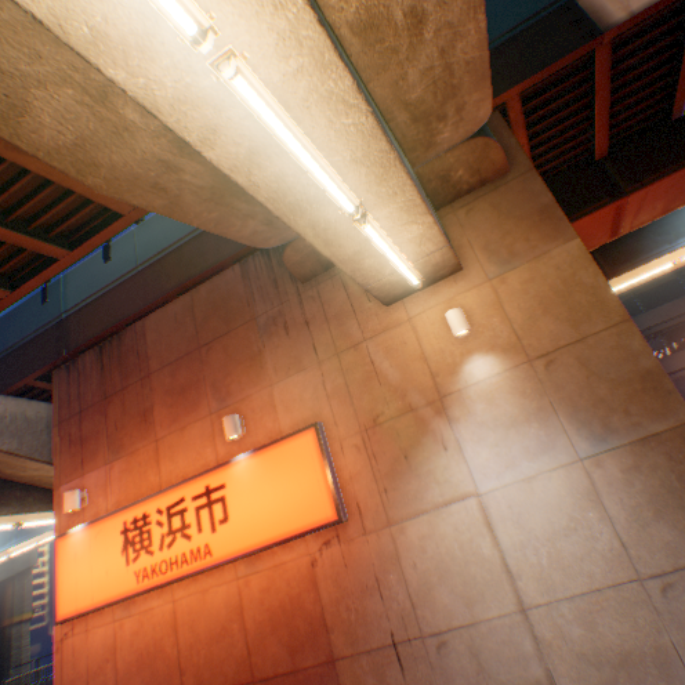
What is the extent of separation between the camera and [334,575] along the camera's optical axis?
7307 mm

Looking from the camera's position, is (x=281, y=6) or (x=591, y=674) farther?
(x=591, y=674)

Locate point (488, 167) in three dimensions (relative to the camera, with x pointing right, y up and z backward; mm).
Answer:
(2521, 3034, -7335)

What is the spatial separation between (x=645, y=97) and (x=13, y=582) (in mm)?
41888

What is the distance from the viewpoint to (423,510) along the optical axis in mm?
6896

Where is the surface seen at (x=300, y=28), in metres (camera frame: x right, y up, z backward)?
(-0.31, 2.35, -3.17)

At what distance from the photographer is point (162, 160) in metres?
4.69

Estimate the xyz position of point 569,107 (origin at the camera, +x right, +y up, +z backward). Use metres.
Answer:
(4.88, 5.07, -8.95)

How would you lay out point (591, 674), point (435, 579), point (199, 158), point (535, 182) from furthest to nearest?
point (535, 182)
point (435, 579)
point (591, 674)
point (199, 158)

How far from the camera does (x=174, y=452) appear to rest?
9.42 metres

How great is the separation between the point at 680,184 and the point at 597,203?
202 centimetres

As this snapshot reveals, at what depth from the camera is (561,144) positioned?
9.93 meters

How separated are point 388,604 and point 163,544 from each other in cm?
448

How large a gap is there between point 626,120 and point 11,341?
56.8 feet

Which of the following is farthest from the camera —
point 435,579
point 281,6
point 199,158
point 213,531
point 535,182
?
point 213,531

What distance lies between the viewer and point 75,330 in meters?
12.1

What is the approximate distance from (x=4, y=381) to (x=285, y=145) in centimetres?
1290

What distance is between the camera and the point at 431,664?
252 inches

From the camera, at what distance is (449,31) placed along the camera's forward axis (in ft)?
14.4

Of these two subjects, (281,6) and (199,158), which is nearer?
(281,6)

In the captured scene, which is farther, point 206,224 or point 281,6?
point 206,224

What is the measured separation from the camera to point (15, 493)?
44.3 ft

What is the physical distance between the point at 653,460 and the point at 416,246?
4.25 metres
